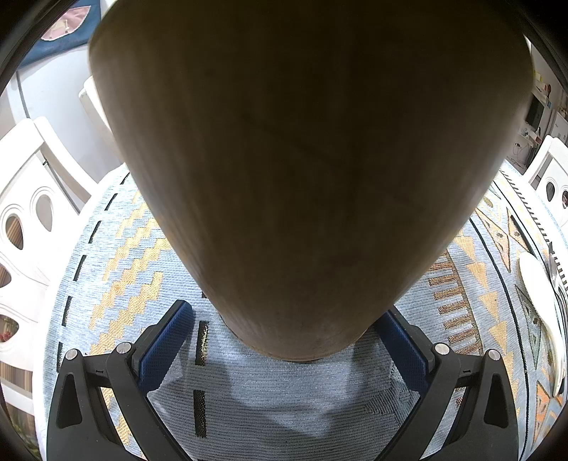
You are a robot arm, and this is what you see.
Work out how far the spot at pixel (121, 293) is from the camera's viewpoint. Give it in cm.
14.5
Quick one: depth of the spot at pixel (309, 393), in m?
0.109
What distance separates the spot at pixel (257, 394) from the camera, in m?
0.109
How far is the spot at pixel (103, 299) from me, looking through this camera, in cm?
14.0
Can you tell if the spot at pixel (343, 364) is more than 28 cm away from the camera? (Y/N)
N
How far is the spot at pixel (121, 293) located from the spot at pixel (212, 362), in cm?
10.2
